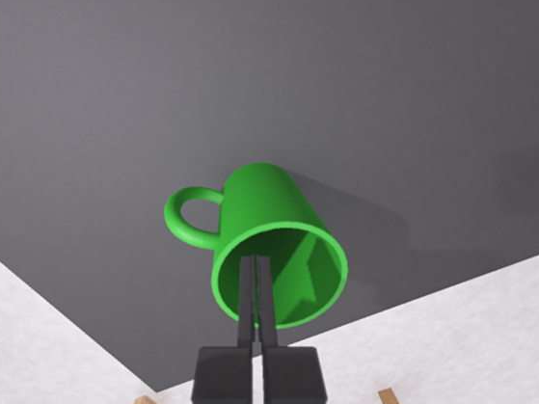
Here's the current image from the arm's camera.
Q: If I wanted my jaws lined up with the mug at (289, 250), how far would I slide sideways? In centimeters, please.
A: Around 3.1 centimeters right.
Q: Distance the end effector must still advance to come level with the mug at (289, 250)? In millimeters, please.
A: The mug at (289, 250) is 70 millimeters ahead.
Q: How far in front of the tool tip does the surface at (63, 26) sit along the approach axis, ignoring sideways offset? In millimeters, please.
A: About 127 millimeters.
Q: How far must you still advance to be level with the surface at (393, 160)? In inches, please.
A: Looks like 5.2 inches.
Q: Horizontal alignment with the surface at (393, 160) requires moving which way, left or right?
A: The surface at (393, 160)? right.
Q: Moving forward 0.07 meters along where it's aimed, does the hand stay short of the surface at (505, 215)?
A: Yes.
